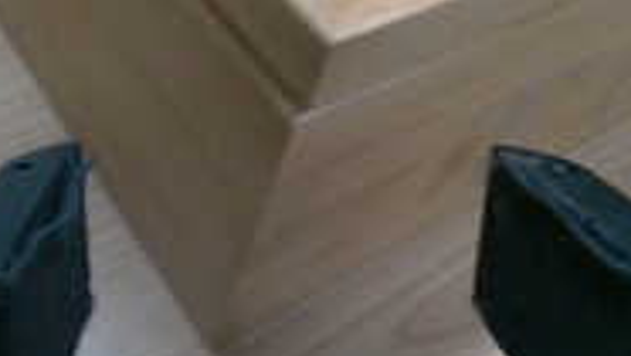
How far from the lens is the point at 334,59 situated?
0.09 meters

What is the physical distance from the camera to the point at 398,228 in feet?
0.53

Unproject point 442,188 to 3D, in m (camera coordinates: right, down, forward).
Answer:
(0.026, 0.002, 0.158)

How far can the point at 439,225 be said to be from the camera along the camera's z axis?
0.18 metres

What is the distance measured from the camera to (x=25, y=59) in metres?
0.18

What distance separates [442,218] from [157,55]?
0.09m

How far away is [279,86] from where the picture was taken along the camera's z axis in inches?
3.80

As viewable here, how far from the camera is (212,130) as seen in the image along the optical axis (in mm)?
113

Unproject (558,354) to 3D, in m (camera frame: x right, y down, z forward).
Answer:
(0.027, 0.020, 0.088)

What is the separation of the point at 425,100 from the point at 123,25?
0.173 ft

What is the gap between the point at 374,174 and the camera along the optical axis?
0.416 ft

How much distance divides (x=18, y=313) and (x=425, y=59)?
64 mm

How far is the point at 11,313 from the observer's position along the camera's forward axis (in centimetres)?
6.7

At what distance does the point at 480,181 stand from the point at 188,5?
0.09 m

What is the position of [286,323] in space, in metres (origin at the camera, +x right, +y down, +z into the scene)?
(-0.007, 0.031, 0.157)

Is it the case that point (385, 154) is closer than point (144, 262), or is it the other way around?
point (385, 154)

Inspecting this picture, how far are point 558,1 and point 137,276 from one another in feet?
0.31

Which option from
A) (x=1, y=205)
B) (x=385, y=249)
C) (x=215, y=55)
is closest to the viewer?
(x=1, y=205)

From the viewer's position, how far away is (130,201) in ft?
0.50

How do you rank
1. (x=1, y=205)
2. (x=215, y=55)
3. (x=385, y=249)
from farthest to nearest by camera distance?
(x=385, y=249)
(x=215, y=55)
(x=1, y=205)

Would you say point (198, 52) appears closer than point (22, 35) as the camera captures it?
Yes

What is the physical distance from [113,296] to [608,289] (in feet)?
0.34

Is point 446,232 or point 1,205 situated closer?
point 1,205
